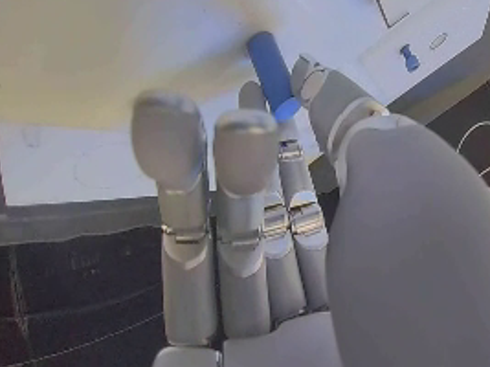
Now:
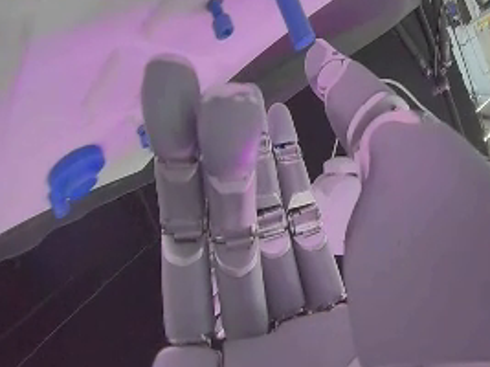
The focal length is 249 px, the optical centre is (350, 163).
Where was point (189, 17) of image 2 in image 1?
[381, 56]
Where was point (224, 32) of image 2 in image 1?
[409, 68]
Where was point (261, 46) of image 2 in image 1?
[404, 89]
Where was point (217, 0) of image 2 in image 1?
[401, 48]
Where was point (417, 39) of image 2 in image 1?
out of view
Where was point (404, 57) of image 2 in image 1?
out of view
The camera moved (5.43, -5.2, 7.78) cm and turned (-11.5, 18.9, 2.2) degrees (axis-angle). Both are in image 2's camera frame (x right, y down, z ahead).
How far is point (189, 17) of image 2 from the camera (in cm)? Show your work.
Match in image 1: (381, 56)
Lens distortion: too large to triangulate
Depth ~ 12.9 cm
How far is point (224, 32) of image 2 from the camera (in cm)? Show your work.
Match in image 1: (409, 68)
Lens distortion: too large to triangulate
Depth ~ 13.1 cm
